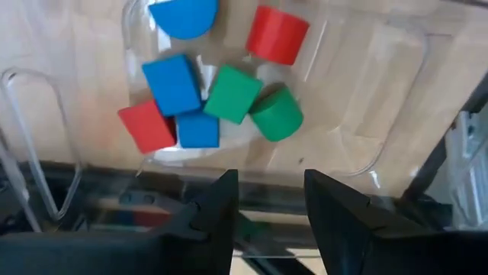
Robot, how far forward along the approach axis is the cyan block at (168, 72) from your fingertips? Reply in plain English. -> Moving straight along its axis, the tool tip reaches the level of the cyan block at (168, 72) after 6.8 centimeters.
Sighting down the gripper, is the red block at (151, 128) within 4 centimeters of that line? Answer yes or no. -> no
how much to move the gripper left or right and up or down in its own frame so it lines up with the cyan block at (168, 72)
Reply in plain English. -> Aligning the claw with the cyan block at (168, 72) in the tool frame takes 6.0 centimeters to the left and 4.2 centimeters up.
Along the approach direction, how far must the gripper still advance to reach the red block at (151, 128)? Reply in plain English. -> Only counting the approach direction, the red block at (151, 128) is forward of the fingertip plane by 7.4 centimeters.
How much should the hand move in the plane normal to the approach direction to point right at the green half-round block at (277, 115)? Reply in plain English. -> Relative to where the gripper currently aims, the green half-round block at (277, 115) lies 1.3 centimeters to the right and 0.9 centimeters up.
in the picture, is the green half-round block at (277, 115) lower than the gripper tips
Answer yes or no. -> No.
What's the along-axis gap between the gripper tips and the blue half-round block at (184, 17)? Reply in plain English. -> The fingertips would draw even with the blue half-round block at (184, 17) after a forward move of 5.7 centimeters.
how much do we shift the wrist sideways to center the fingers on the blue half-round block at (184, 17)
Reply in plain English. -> I need to move sideways to line up with the blue half-round block at (184, 17), and the move is 4.5 centimeters to the left.
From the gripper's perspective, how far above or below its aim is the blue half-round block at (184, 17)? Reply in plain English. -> In the wrist camera image, the vertical offset of the blue half-round block at (184, 17) from the gripper's pointing line is 7.3 centimeters up.
